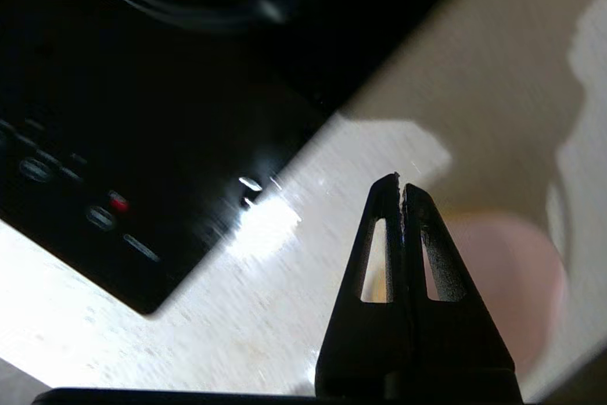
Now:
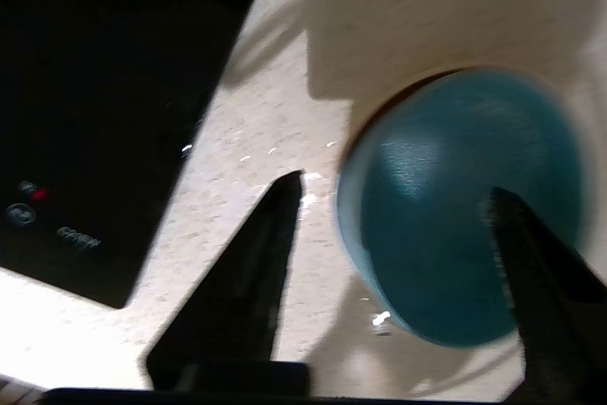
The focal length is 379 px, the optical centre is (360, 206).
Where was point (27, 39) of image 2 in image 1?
[165, 89]
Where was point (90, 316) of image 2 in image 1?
[113, 317]
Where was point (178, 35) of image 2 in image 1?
[280, 114]
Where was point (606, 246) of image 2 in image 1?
[555, 344]
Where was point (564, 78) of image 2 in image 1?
[547, 209]
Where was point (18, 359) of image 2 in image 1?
[26, 345]
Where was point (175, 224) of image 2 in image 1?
[222, 253]
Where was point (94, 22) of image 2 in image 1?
[221, 90]
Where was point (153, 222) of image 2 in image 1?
[205, 248]
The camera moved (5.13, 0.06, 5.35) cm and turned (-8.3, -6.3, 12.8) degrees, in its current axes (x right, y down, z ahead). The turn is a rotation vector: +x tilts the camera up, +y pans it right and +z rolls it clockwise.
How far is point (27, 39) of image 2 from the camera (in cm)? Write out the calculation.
In image 1: (165, 89)
Lens distortion: small
Without the rotation = (165, 89) rotated by (8.3, 6.3, -12.8) degrees = (181, 77)
Shift in x = 181 - 27 = 154 px
Pixels from centre = 181 - 360 = -179 px
Depth = (focal length * move right - pixels from centre * move ahead) / shift = (379 * 5.13 - (-179) * 5.35) / 154 = (1944.27 - (-957.65)) / 154 = 2901.92 / 154 = 18.8 cm
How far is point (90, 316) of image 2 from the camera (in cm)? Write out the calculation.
In image 1: (113, 317)
Lens distortion: small
Without the rotation = (113, 317) rotated by (8.3, 6.3, -12.8) degrees = (198, 297)
Shift in x = 198 - 90 = 108 px
Pixels from centre = 198 - 360 = -162 px
Depth = (focal length * move right - pixels from centre * move ahead) / shift = (379 * 5.13 - (-162) * 5.35) / 108 = (1944.27 - (-866.7)) / 108 = 2810.97 / 108 = 26.0 cm
